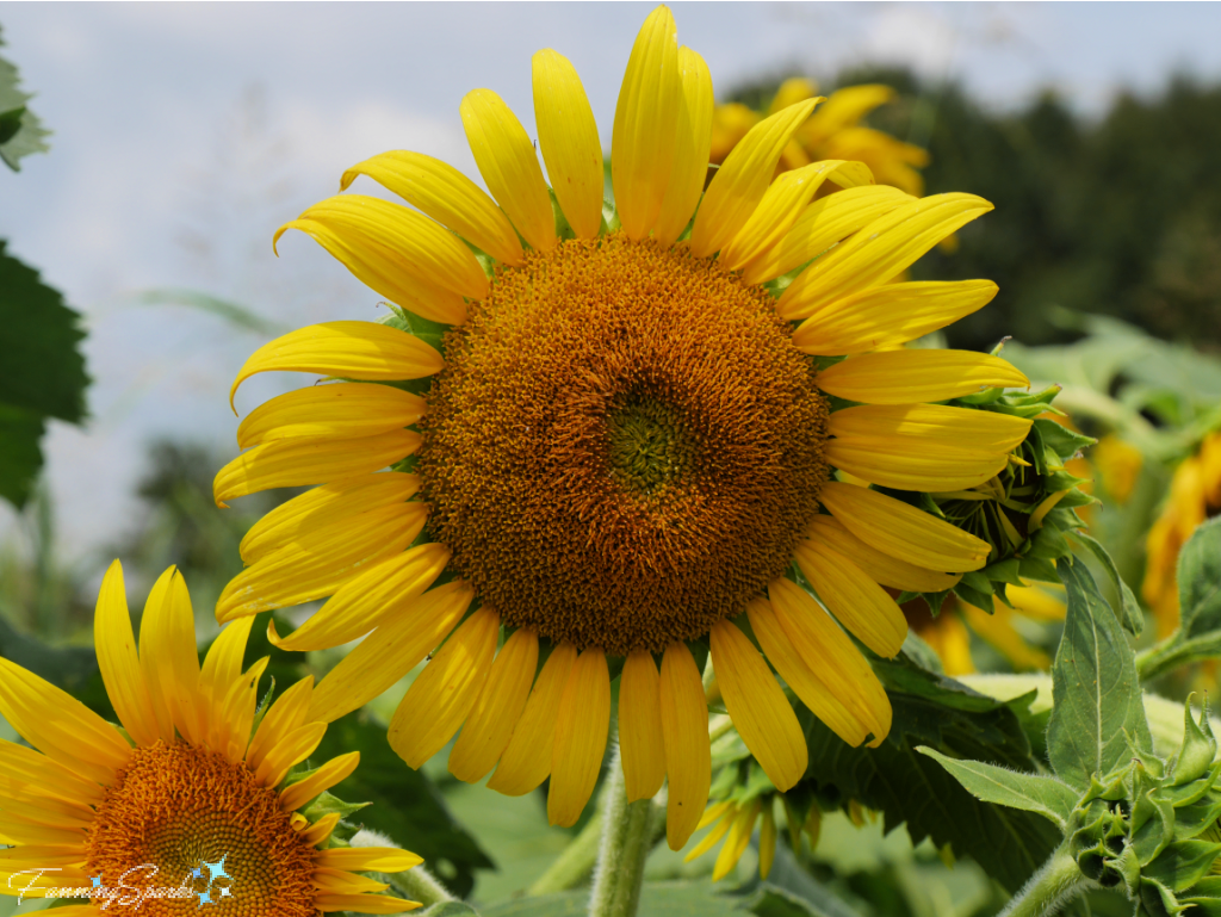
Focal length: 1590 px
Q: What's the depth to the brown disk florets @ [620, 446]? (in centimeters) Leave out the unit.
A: 46.3
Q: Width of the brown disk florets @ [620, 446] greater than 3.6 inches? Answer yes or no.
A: yes
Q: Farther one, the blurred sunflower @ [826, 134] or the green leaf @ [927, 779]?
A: blurred sunflower
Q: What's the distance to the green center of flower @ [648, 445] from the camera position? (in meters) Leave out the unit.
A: 0.464
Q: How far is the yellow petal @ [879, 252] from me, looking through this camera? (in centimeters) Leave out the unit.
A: 44.6
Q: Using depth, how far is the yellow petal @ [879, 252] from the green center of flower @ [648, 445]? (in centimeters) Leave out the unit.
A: 8.6
